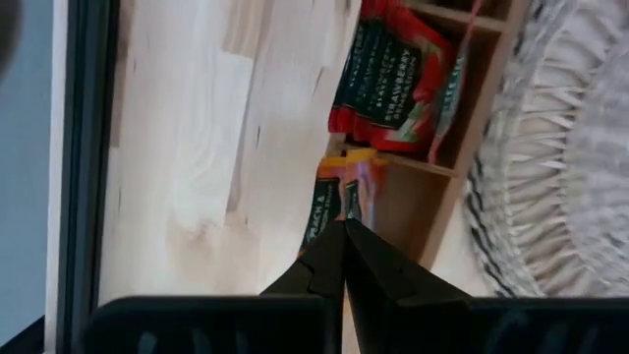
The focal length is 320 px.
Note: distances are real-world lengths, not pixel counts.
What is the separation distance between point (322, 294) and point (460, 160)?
0.14 metres

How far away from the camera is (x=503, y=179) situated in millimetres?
216

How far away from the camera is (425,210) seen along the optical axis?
20.7 centimetres

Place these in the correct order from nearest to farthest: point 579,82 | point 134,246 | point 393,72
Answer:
point 393,72 < point 579,82 < point 134,246

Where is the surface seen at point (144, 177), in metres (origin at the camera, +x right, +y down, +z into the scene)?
(-0.127, -0.002, 0.235)

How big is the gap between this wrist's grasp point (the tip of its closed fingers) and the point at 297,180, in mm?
123

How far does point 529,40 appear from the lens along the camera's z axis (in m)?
0.19

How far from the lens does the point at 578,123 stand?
0.668 ft

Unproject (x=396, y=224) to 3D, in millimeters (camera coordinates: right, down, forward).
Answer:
(57, 31, 225)

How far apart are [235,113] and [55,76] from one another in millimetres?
117

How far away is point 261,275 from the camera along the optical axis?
0.25m

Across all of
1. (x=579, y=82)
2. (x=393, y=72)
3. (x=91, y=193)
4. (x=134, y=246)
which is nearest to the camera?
(x=393, y=72)

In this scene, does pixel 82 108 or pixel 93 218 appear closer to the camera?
pixel 82 108

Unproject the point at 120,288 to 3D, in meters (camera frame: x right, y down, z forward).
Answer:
(-0.162, 0.089, 0.260)

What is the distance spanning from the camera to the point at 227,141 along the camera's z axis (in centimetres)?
22.5

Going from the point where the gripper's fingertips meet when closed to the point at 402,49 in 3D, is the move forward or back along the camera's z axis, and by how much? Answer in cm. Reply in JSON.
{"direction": "forward", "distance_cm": 3.8}

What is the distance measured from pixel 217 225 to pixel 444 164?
0.543ft

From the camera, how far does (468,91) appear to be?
6.71 inches

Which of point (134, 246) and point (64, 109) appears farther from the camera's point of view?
point (134, 246)

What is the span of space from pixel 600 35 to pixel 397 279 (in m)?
0.23

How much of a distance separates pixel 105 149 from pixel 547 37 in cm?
30.2

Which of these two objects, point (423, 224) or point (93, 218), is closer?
point (423, 224)

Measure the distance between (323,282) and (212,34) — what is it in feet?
0.65

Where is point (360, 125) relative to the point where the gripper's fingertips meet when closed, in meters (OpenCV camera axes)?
(0.011, -0.046, 0.044)

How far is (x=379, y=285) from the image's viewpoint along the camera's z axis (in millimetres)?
65

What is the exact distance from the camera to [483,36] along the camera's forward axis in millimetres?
159

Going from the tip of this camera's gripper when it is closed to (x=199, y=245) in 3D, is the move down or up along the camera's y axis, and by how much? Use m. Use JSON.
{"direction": "down", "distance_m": 0.031}
